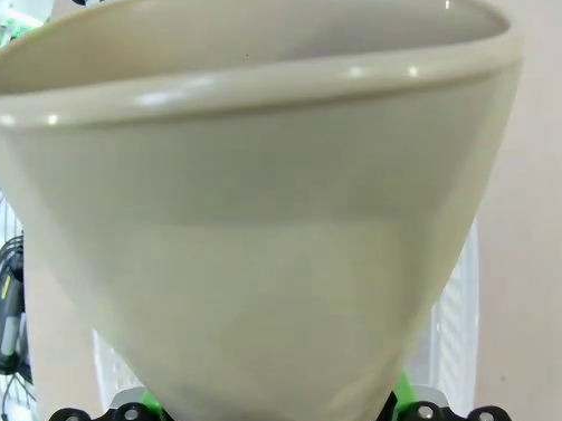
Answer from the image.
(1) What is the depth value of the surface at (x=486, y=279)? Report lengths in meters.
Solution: About 0.224m.
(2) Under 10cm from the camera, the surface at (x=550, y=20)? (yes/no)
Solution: No.
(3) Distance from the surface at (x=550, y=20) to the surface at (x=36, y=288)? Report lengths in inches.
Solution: About 19.0in.
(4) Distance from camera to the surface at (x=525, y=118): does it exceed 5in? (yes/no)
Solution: Yes.
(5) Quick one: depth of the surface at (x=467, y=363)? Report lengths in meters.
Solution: About 0.223m.
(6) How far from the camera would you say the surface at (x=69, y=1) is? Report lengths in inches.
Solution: About 14.0in.
